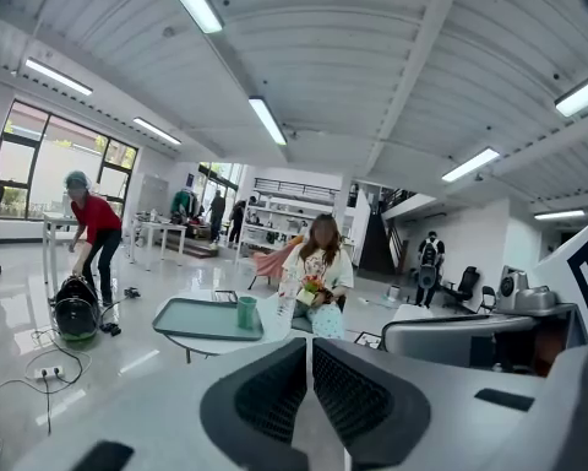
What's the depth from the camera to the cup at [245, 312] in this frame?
54.4 centimetres

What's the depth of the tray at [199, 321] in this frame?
53.5 centimetres

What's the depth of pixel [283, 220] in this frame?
401.1 centimetres

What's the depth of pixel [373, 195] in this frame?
479.3 centimetres

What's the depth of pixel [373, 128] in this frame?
252.1 centimetres

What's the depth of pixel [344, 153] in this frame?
359.9 centimetres

